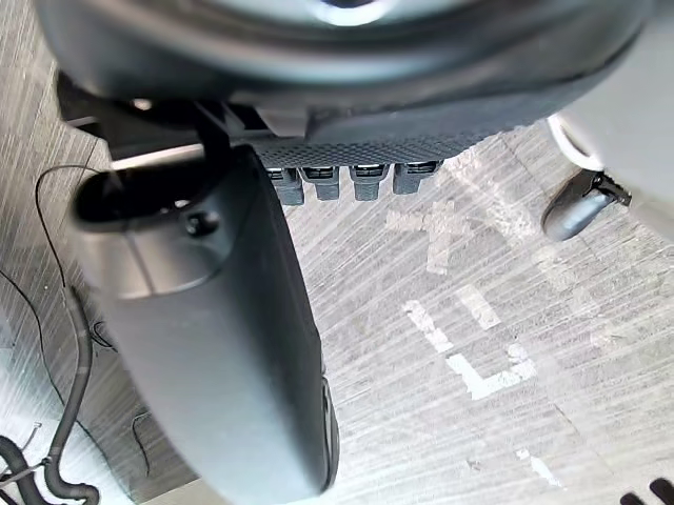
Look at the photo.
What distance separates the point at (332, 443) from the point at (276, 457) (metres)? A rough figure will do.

0.03 metres

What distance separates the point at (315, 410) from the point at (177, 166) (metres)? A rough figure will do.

0.07 metres

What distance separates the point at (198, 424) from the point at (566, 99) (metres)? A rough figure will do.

0.10 metres

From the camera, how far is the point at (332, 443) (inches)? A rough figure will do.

Approximately 4 inches.

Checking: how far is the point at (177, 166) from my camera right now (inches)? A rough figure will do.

Around 2 inches.

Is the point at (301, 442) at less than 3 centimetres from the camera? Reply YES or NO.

NO

